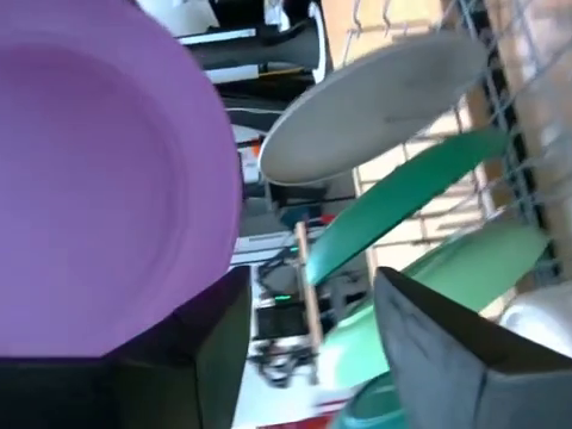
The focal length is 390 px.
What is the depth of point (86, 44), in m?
0.180
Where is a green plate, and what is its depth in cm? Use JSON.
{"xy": [424, 176], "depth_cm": 30.0}
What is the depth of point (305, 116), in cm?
36.3
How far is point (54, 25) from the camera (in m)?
0.176
